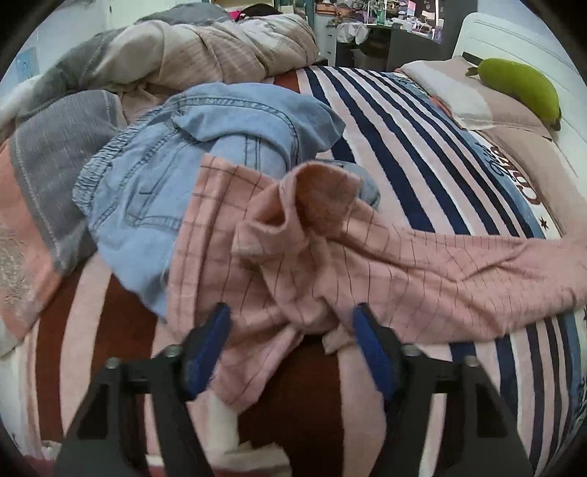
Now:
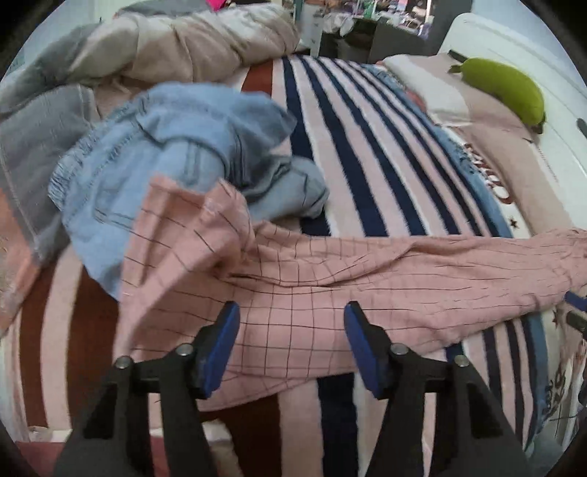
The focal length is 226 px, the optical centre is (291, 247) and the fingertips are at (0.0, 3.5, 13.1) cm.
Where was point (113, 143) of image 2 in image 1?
[146, 144]
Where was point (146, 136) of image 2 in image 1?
[184, 137]
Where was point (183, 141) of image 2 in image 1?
[238, 136]
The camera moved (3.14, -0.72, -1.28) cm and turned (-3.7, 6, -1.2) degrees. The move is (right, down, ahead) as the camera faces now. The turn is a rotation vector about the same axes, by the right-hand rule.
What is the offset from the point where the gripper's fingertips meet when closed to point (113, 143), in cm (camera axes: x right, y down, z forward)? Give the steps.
Match in image 1: (146, 144)
Lens distortion: too large to triangulate
Depth by eye: about 17.2 cm
Right of the camera: about -19.9 cm
Down from the camera: about -11.5 cm
From the fingertips = (right, down, depth) - fingertips = (-19.9, -11.5, 17.2) - (0.0, 3.5, 13.1) = (-19.9, -15.0, 4.1) cm
Is that point where the fingertips would close? no
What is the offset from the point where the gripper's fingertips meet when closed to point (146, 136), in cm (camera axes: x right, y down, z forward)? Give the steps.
Match in image 1: (184, 137)
Lens distortion: too large to triangulate
Depth by eye: about 18.4 cm
Right of the camera: about -15.7 cm
Down from the camera: about -11.9 cm
From the fingertips = (right, down, depth) - fingertips = (-15.7, -11.9, 18.4) - (0.0, 3.5, 13.1) = (-15.7, -15.4, 5.3) cm
Is that point where the fingertips would close? no
